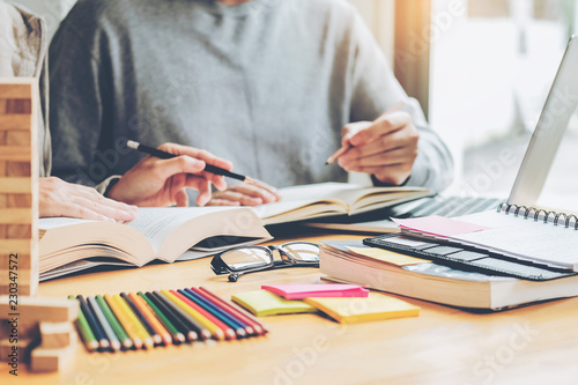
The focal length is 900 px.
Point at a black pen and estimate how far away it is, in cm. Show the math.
Position in the image: (172, 155)
Edges: (126, 142), (256, 183)
Span in pixels = √((256 − 126)² + (183 − 142)²) = 136 px
True span ≈ 17.7 cm
Distance from the camera = focal length × true span / span in pixels = 900 × 17.7 / 136 = 117.1 cm
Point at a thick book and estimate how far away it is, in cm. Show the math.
Position in the image: (145, 237)
Edges: (41, 251), (262, 226)
Span in pixels = √((262 − 41)² + (251 − 226)²) = 222 px
True span ≈ 24.0 cm
Distance from the camera = focal length × true span / span in pixels = 900 × 24.0 / 222 = 97.3 cm
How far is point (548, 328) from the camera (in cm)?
78.2
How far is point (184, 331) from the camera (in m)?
0.752
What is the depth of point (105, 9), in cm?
151.6
